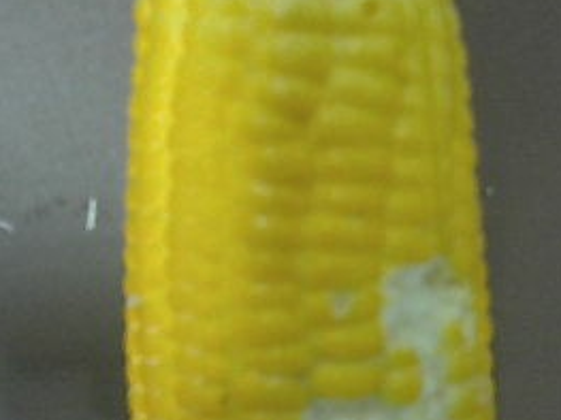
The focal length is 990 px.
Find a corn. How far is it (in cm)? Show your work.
Location: (310, 384)
Opposite edges: (126, 247), (481, 247)
Span in the image = 481 − 126 = 355 px
Physical span ≈ 3.8 cm
Distance = focal length × physical span ÷ span in the image = 990 × 3.8 ÷ 355 = 10.6 cm
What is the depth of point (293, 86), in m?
0.095
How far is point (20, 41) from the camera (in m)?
0.141
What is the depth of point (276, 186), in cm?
9.7
